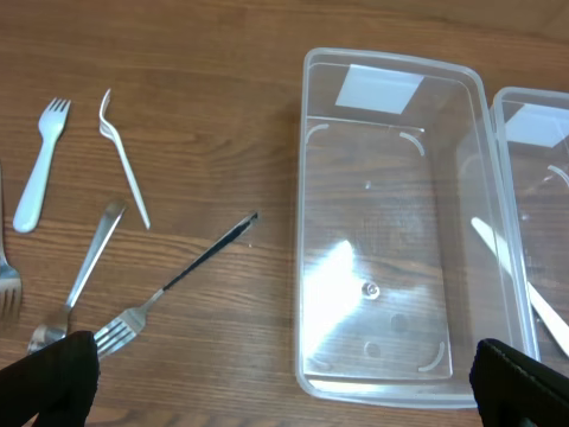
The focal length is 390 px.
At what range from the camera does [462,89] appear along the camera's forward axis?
40.3 cm

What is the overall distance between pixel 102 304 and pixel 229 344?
0.124m

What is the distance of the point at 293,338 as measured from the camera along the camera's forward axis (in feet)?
1.214

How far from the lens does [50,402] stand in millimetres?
78

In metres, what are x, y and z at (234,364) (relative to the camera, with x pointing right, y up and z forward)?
(-0.046, -0.139, 0.354)

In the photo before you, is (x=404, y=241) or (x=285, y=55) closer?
(x=404, y=241)

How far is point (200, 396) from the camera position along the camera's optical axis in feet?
1.119

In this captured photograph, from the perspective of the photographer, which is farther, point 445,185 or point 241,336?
point 445,185

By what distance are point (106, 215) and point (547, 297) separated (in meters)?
0.480

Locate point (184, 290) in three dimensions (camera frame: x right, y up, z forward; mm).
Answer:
(-97, -74, 374)

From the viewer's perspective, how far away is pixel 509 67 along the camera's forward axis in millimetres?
543

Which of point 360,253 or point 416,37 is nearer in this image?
point 360,253

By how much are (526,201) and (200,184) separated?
38.8 cm

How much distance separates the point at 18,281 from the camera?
0.355 m

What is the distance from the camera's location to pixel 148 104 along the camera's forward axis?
1.460 ft

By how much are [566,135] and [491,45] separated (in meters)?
0.188

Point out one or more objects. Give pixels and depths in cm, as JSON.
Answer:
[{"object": "white plastic fork", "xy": [40, 165], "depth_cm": 39.8}, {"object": "metal fork", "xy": [6, 279], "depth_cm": 35.4}, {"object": "black-handled fork", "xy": [217, 247], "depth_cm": 39.3}]

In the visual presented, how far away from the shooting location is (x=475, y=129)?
1.268 ft
